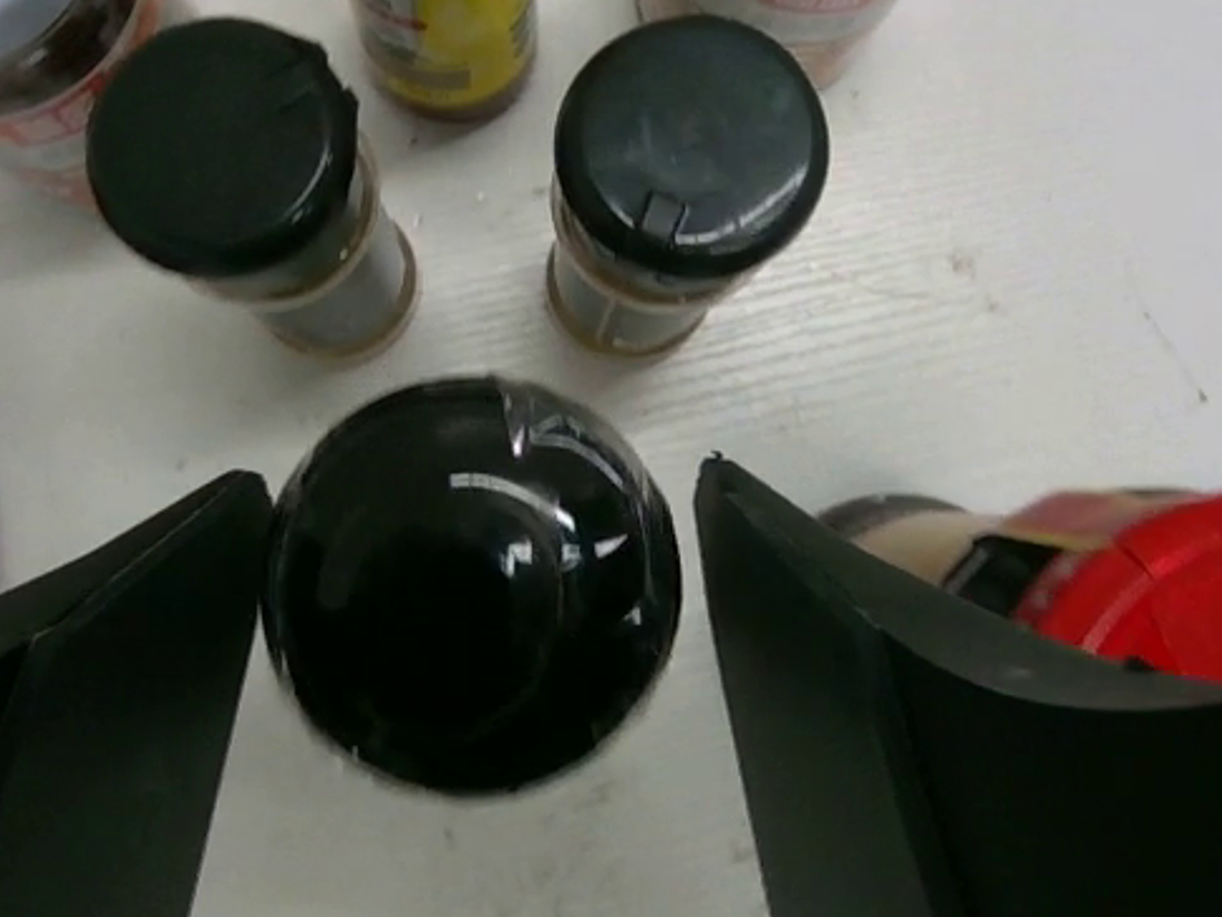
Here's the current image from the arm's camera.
I'd like to know the width of the glossy-capped dark bottle.
Options: 2 cm | 1 cm | 5 cm
5 cm

Please compute the straight-line distance between the glossy-capped dark bottle at (469, 593) and the red-lidded jar at (1190, 580).
Options: 8 cm | 4 cm | 2 cm
8 cm

